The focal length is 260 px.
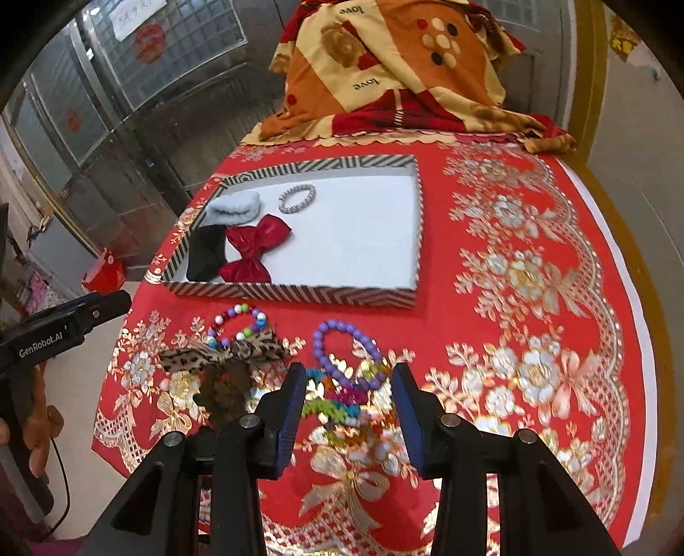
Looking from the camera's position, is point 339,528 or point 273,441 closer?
point 273,441

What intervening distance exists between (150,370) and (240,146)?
1.816ft

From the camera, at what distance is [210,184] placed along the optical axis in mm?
457

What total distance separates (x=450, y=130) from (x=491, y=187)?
7.79 inches

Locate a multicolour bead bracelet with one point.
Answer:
(240, 325)

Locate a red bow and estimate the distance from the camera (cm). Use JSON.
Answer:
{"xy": [252, 250], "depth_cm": 30.2}

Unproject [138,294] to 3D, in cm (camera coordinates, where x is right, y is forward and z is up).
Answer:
(-33.7, 33.4, 1.5)

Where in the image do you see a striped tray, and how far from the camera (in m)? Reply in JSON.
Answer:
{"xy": [299, 295], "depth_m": 0.256}

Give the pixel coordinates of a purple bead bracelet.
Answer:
(342, 355)

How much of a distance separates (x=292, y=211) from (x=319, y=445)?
0.295 meters

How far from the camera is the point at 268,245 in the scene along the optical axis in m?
0.310

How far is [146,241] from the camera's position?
4.640 feet

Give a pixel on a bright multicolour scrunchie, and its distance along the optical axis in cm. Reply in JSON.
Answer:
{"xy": [338, 402], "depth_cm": 20.6}

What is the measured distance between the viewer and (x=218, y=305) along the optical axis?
0.971 ft

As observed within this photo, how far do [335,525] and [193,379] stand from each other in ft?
0.693

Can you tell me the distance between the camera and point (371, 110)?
1.493 feet

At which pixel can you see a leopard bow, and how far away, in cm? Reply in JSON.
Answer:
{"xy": [222, 355], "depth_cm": 23.9}

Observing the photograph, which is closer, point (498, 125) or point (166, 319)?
point (166, 319)

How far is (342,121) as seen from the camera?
17.69 inches

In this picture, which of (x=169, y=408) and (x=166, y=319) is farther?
(x=166, y=319)

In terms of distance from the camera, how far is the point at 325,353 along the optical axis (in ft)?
0.797

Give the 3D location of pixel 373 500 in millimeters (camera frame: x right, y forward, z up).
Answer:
(23, 167, -157)

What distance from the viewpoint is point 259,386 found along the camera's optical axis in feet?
0.774
